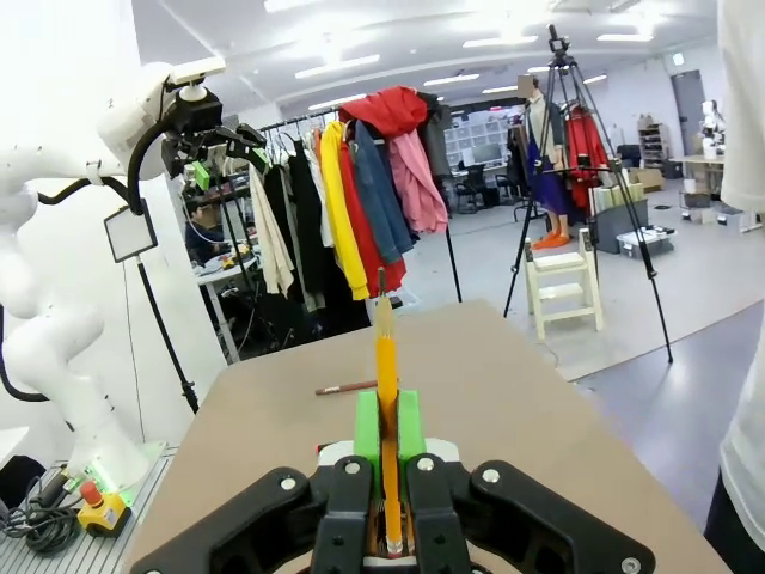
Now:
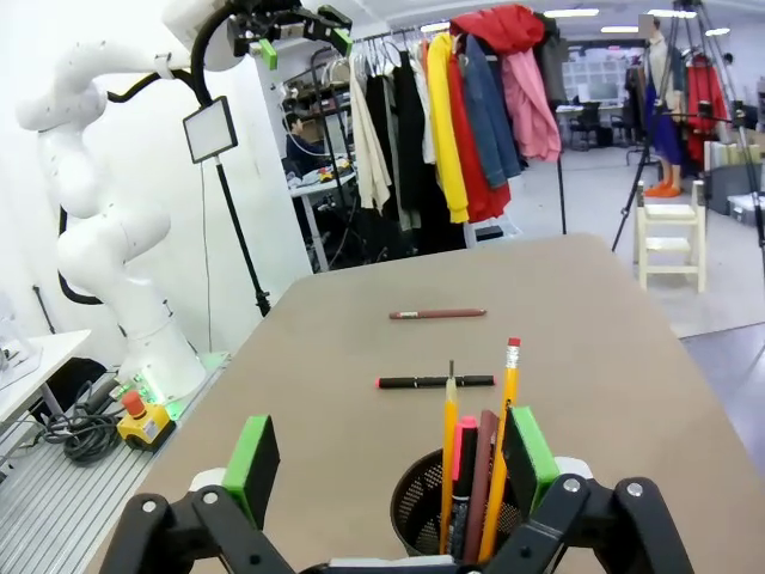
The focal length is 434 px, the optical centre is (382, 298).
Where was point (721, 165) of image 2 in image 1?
[606, 208]
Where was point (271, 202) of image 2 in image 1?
[183, 294]
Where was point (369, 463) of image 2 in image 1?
hidden
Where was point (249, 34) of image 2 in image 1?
[181, 154]
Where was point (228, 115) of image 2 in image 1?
[148, 216]
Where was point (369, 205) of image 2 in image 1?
[275, 290]
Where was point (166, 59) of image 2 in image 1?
[97, 166]
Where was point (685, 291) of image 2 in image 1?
[584, 331]
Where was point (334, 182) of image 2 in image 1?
[237, 268]
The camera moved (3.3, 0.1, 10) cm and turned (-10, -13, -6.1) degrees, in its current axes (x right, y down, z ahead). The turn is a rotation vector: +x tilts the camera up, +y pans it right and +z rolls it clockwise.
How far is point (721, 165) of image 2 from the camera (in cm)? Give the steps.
Same point in image 1: (606, 208)
Lens distortion: too large to triangulate
Depth ≈ 272.5 cm
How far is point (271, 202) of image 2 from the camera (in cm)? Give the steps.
Same point in image 1: (183, 294)
Lens distortion: too large to triangulate
Depth ≈ 192.1 cm
